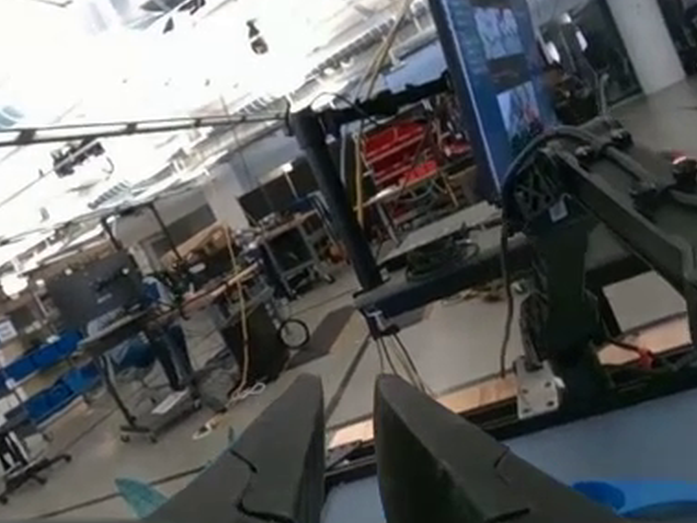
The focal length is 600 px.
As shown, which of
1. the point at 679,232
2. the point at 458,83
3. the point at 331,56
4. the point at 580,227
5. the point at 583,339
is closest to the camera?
the point at 679,232

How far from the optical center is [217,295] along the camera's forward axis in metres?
4.976

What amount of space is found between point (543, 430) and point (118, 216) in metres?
5.034

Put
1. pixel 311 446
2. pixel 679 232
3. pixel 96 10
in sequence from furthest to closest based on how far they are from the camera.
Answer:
pixel 96 10 > pixel 679 232 > pixel 311 446

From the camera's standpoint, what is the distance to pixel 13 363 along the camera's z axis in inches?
192.69

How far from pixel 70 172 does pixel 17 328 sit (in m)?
1.456

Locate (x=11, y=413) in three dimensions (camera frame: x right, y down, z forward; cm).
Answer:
(-293.9, 132.2, 486.8)

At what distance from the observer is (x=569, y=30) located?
5.208 meters

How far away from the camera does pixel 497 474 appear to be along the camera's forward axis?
0.068m

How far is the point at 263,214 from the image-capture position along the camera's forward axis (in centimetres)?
546.3

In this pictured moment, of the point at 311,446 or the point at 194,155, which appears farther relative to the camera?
the point at 194,155

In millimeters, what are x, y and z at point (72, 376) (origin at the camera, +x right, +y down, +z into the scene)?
(-2413, 1003, 4952)

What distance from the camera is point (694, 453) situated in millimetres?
591

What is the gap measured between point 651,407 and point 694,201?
46.4 centimetres

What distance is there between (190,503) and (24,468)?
5.943 m

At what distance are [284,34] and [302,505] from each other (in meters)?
5.569

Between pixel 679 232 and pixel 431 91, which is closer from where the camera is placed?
pixel 679 232

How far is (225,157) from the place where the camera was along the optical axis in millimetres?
5427

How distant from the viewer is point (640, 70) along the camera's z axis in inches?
208.51

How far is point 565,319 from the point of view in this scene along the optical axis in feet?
2.268

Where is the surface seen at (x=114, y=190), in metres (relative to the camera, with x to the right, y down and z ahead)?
(-2.107, -0.638, 5.230)

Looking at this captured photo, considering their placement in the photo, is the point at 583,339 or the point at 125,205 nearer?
the point at 583,339

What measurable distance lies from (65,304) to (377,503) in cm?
470.7
